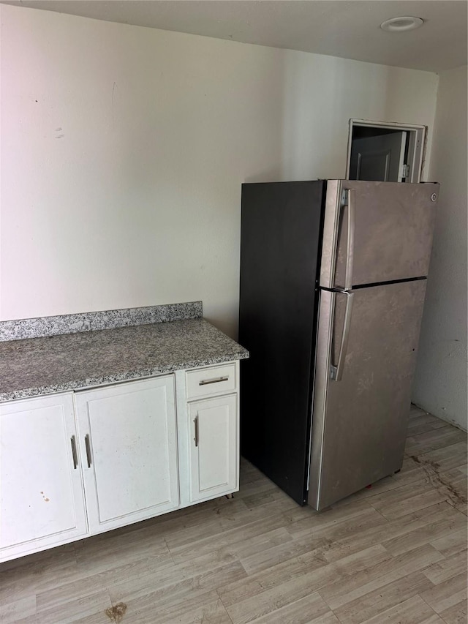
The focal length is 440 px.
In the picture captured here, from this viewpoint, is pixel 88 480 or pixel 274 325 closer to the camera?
pixel 88 480

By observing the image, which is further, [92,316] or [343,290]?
[92,316]

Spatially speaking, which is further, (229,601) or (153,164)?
(153,164)

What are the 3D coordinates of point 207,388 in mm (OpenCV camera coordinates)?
(-122, 351, 2000)

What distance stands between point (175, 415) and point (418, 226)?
1453 mm

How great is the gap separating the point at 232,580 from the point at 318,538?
477 millimetres

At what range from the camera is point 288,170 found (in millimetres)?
2580

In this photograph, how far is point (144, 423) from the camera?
6.24 feet

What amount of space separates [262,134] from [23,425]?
74.9 inches

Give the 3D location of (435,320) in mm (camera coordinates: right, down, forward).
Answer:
(1435, 62, 3113)

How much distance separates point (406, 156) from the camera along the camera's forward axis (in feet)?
10.0

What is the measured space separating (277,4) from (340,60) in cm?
90

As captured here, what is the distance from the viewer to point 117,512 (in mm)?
1929

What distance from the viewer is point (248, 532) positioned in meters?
2.11

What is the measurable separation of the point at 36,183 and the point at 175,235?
2.35ft

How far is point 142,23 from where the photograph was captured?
202 centimetres

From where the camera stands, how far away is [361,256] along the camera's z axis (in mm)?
1929

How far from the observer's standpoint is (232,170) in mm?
2441

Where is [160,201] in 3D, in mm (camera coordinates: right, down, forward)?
(-386, -580, 2295)

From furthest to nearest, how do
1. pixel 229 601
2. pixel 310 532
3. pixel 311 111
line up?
pixel 311 111 → pixel 310 532 → pixel 229 601

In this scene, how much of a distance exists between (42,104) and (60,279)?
791 millimetres

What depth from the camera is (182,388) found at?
195 cm

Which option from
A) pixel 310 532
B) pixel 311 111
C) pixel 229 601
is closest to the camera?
pixel 229 601
